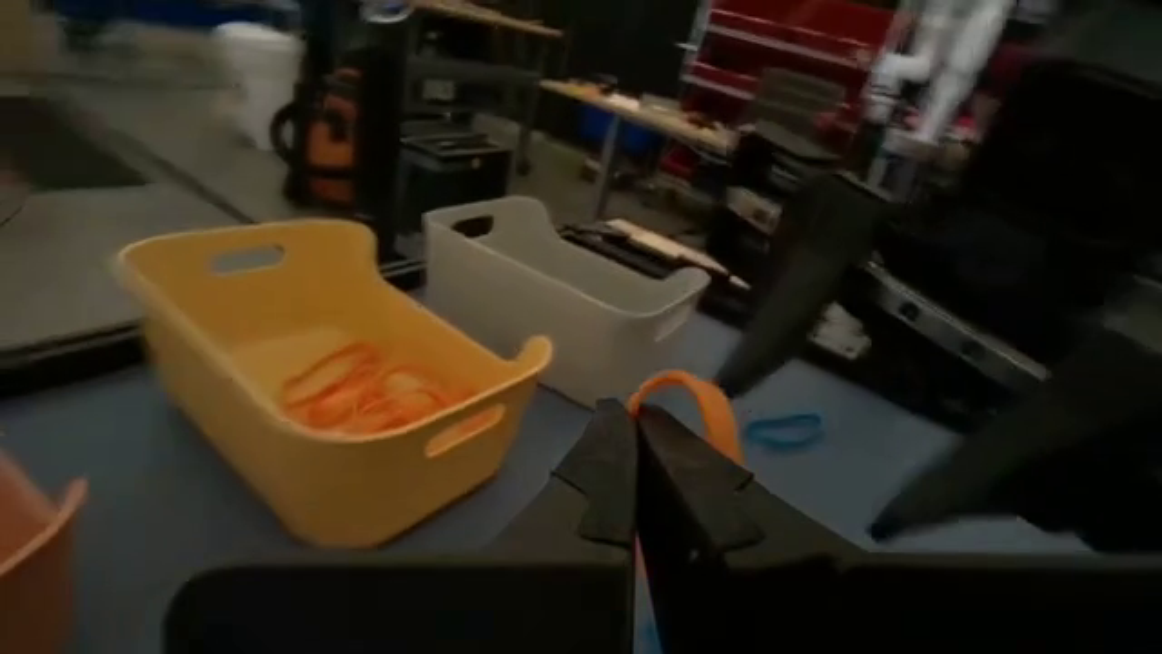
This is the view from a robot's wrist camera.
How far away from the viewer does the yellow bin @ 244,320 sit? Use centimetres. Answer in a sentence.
From the viewpoint of this photo, the yellow bin @ 244,320 is 36.6 cm away.
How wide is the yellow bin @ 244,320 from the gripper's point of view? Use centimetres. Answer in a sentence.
The yellow bin @ 244,320 measures 22.3 cm across.
